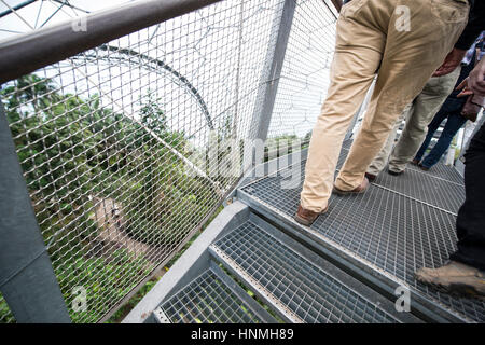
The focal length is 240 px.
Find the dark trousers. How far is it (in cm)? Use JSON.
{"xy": [446, 133], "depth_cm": 199.3}
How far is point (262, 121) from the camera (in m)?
1.406
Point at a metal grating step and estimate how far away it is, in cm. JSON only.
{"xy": [292, 279], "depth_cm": 100.3}
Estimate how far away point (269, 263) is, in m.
1.057
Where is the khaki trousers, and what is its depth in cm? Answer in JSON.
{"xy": [414, 124], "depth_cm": 168.7}
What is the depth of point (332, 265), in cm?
103.6
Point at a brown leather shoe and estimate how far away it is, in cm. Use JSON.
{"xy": [355, 190], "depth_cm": 140.7}
